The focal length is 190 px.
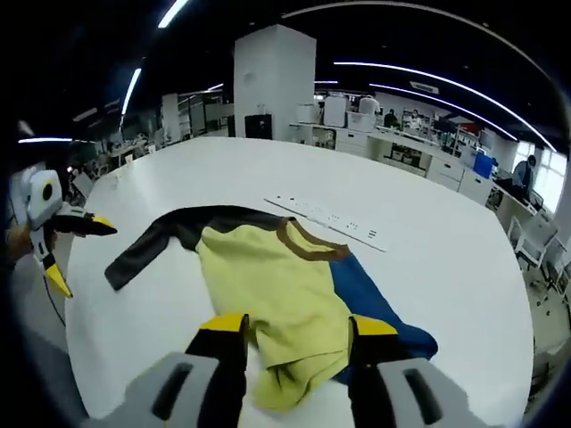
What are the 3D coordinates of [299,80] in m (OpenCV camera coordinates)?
(0.062, -2.383, 2.328)

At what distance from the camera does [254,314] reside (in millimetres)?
169

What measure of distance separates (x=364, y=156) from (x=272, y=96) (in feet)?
5.029

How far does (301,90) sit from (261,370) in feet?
10.894

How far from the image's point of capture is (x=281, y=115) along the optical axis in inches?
94.44

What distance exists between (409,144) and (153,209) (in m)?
2.449

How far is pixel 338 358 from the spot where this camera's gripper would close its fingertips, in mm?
68

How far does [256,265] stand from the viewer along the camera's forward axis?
251 millimetres

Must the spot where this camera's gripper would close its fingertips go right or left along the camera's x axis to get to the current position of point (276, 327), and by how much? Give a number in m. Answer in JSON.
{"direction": "left", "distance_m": 0.029}

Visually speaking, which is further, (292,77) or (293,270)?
(292,77)

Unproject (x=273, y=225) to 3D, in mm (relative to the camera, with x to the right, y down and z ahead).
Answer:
(-40, -7, 344)

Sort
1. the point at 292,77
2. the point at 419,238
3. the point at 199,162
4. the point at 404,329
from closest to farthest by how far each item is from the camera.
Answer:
the point at 404,329 → the point at 419,238 → the point at 199,162 → the point at 292,77

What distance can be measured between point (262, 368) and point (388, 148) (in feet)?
15.175

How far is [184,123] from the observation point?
14.714ft

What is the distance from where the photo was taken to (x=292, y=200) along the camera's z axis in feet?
1.456

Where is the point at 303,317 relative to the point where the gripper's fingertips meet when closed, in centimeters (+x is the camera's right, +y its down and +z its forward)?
(-0.3, 3.2, 4.2)

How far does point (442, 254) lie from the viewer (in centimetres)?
29.4

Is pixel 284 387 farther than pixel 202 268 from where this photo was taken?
No

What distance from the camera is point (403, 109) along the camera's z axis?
162.39 inches

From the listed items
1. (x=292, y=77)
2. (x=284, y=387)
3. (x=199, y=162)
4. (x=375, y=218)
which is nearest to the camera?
(x=284, y=387)

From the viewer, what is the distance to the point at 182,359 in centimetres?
5.0

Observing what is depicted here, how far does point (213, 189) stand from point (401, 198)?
0.545 m

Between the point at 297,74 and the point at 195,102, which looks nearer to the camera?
the point at 297,74

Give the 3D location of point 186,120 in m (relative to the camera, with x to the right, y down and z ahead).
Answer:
(-3.445, -3.438, 4.506)

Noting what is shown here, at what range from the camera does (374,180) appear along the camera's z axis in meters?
0.588

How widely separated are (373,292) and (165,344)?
0.281 meters

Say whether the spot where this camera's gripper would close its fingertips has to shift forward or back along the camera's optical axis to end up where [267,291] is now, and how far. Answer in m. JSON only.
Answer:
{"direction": "forward", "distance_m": 0.073}
